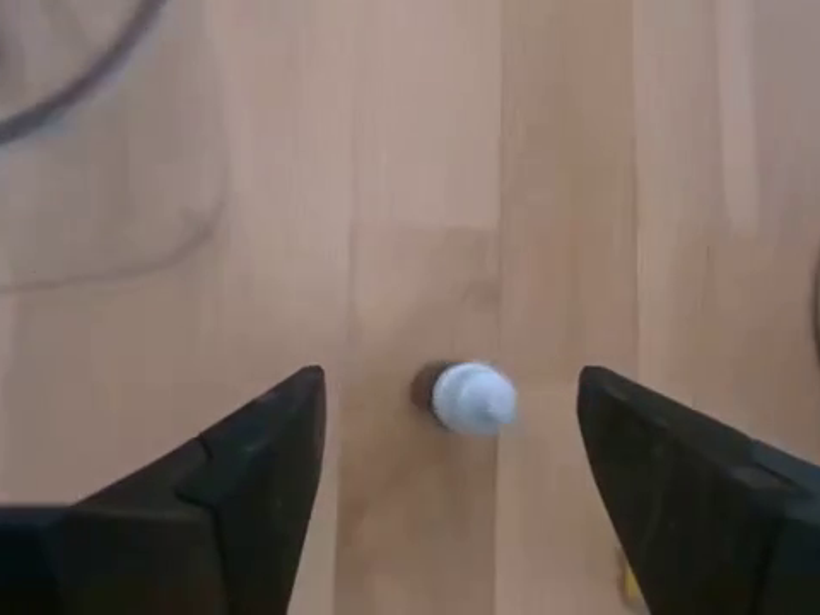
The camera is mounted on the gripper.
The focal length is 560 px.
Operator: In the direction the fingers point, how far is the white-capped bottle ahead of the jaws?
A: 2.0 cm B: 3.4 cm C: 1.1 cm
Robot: B
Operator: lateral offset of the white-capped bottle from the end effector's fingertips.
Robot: 1.1 cm right
